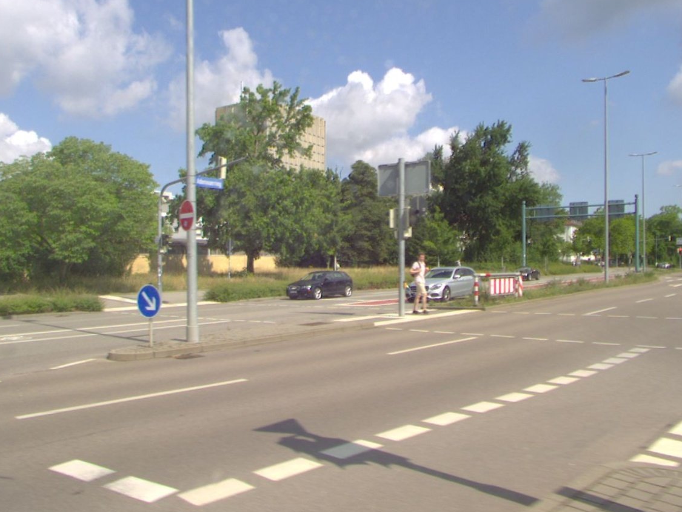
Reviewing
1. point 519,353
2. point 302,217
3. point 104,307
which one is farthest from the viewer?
point 302,217

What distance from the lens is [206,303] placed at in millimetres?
27812

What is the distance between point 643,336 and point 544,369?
16.3ft

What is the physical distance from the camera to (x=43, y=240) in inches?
1256

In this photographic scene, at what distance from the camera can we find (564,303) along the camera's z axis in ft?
73.4

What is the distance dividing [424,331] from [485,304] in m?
7.59

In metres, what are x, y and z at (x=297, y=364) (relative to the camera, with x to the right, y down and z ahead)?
(-0.70, 1.65, 9.39)

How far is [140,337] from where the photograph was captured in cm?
1362

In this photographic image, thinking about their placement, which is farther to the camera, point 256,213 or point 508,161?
point 508,161

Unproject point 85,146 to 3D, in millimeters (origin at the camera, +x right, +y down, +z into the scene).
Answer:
(-13357, -5503, 30403)

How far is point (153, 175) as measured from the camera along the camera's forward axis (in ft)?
101

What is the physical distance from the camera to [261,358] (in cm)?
1007

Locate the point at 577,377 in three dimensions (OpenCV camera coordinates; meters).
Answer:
(3.17, 1.57, 8.21)

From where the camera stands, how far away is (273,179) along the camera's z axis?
4183 cm

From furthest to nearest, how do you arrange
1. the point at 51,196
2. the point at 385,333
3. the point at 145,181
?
the point at 145,181, the point at 51,196, the point at 385,333

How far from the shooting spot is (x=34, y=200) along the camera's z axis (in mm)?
28850

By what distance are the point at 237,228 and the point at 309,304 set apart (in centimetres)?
1647

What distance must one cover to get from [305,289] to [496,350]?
1920 centimetres

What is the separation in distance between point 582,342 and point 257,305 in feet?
52.1

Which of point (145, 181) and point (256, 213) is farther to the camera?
point (256, 213)

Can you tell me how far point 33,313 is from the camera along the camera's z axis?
21.5 meters

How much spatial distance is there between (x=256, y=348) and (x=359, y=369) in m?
3.22

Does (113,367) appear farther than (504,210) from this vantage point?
No
